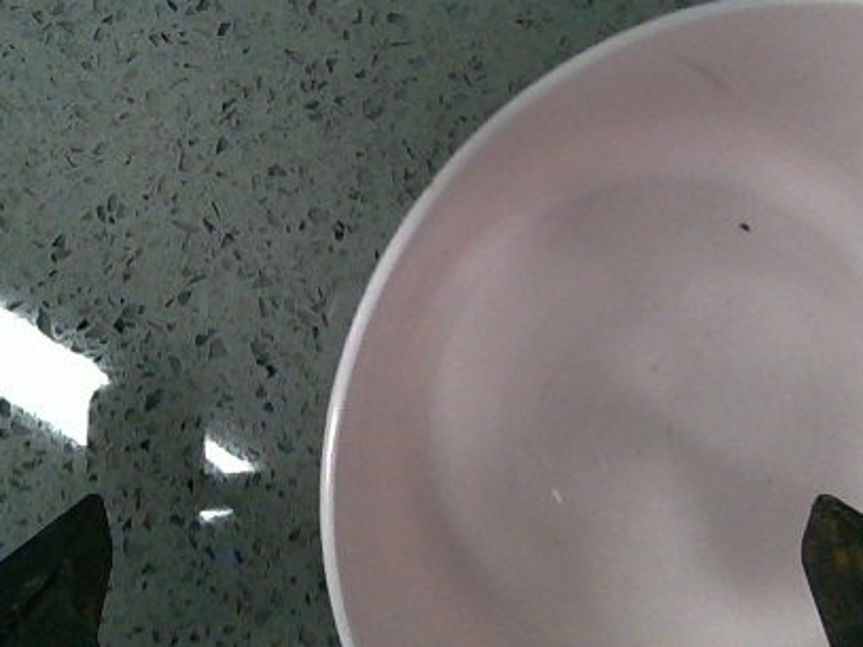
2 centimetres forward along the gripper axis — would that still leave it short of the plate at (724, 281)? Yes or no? yes
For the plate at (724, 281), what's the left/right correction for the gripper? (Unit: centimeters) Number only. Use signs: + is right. +4.9
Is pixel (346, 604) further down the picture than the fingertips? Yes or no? yes
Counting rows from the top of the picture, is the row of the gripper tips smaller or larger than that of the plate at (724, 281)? larger
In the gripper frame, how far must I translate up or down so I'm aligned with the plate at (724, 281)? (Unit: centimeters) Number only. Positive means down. -0.8
